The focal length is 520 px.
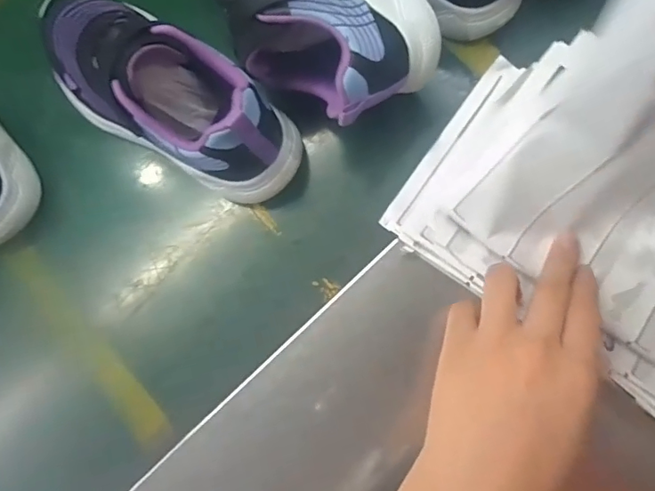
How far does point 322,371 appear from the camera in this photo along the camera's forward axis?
335mm

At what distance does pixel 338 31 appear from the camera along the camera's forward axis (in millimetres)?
303

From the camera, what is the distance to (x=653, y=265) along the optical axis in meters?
0.297

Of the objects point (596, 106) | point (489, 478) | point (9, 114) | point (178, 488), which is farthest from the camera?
point (9, 114)

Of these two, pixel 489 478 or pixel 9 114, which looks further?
pixel 9 114

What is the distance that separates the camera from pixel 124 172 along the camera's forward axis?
0.456m

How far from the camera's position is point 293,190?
1.277 ft

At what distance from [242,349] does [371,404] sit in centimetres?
9.7

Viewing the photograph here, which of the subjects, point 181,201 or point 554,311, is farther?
point 181,201

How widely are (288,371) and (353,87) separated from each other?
0.182 meters

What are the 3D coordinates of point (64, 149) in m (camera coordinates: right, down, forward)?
(-0.207, -0.077, 0.428)

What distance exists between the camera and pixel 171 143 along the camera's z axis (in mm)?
325

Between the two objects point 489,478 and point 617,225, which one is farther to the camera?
point 617,225

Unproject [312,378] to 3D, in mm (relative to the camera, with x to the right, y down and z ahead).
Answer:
(-8, 83, 335)

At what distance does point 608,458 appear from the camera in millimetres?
367

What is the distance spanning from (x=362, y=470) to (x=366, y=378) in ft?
0.176

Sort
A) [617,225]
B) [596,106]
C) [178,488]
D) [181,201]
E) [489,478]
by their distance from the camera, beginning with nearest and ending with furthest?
[489,478]
[596,106]
[617,225]
[178,488]
[181,201]

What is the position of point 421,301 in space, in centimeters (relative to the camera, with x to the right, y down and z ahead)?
(6.2, 3.6, 33.9)

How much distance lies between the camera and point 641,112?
246mm

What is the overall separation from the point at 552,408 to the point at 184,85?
0.283m

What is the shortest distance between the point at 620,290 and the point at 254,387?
231 mm

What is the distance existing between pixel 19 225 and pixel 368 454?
0.289 m

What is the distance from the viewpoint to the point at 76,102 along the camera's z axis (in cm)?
39.4
